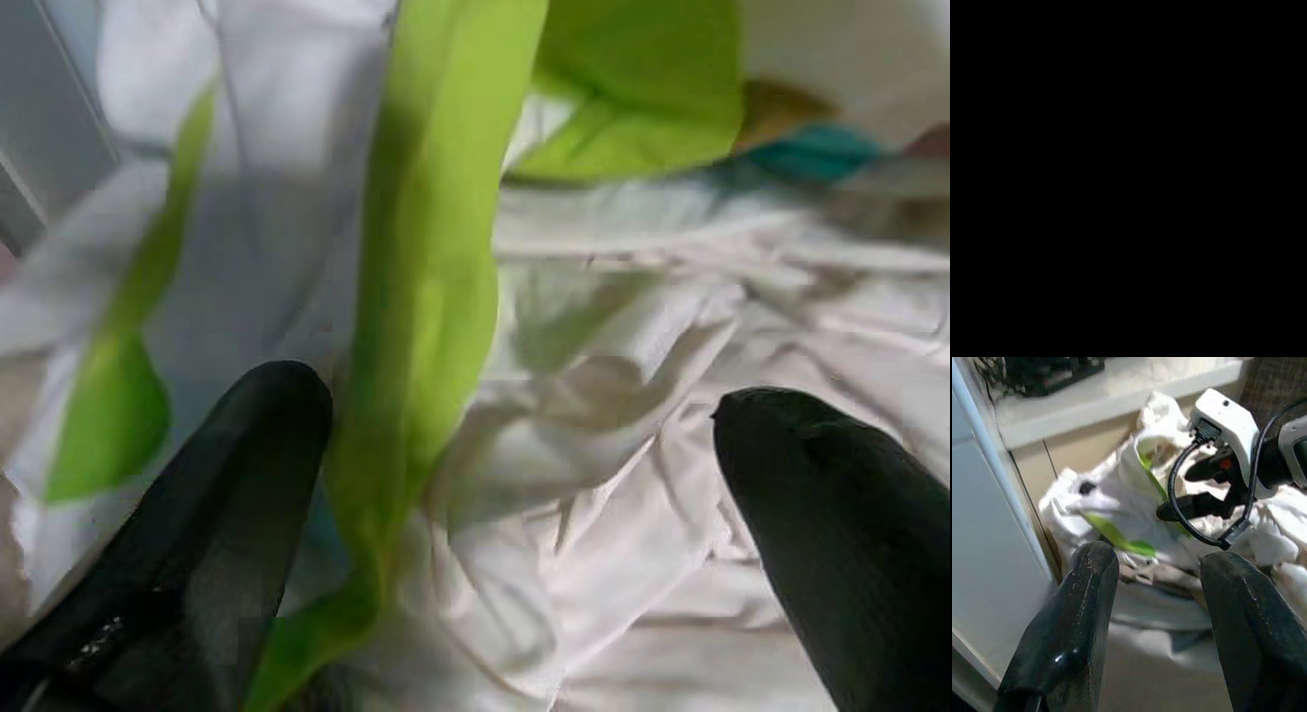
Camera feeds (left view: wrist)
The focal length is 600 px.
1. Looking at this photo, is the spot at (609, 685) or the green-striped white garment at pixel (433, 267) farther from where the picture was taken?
spot at (609, 685)
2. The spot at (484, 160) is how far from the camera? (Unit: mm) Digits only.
91
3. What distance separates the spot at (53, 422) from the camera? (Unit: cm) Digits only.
11.3
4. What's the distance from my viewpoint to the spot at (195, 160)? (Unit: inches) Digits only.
5.0
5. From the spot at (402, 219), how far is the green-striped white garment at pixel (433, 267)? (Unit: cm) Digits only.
0.8
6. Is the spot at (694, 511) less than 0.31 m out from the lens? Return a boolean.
True
